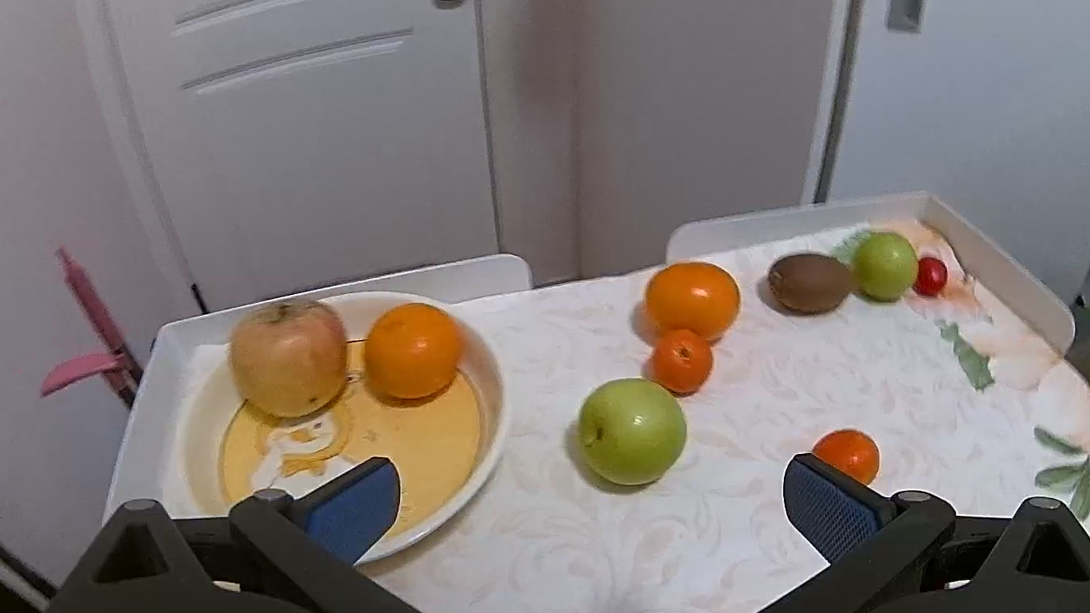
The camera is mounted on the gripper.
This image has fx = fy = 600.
**Question:** To close the gap between the apple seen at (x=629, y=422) and the green fruit seen at (x=883, y=259) by moving only the green fruit seen at (x=883, y=259), which way should the arm slide it in the image, right or left?
[A] right
[B] left
**Answer:** B

**Question:** Counting the apple and the orange seen at (x=414, y=343), how many lie further right in the image than the orange seen at (x=414, y=343): none or one?
[A] none
[B] one
**Answer:** B

**Question:** Turn this picture upside down. Is the orange seen at (x=414, y=343) then on the right or left of the green fruit seen at (x=883, y=259)?
[A] right
[B] left
**Answer:** A

